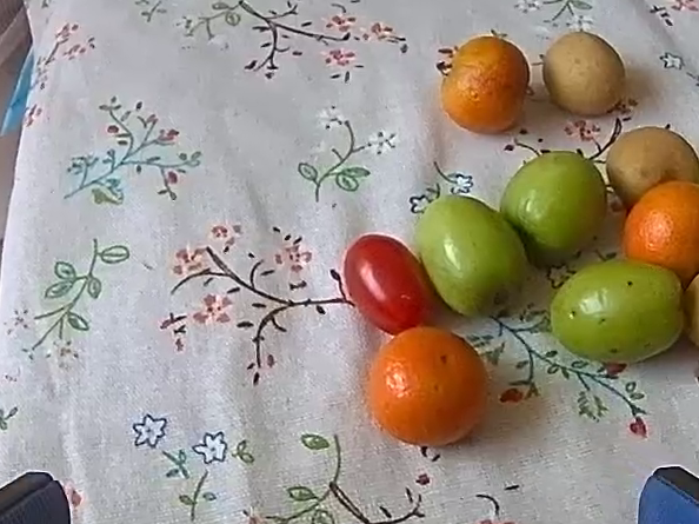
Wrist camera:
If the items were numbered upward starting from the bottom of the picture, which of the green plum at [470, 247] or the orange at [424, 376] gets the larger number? the green plum
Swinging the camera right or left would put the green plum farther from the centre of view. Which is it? left
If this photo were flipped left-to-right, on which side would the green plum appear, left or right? left
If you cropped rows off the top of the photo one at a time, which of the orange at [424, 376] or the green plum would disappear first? the green plum
